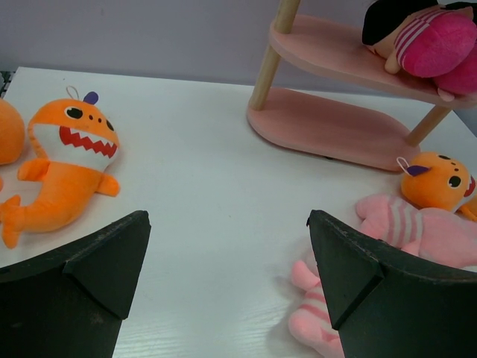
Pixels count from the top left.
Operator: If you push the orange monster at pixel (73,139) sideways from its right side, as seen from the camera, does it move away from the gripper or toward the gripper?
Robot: Away from the gripper.
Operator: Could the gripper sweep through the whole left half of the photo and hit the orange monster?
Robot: Yes.
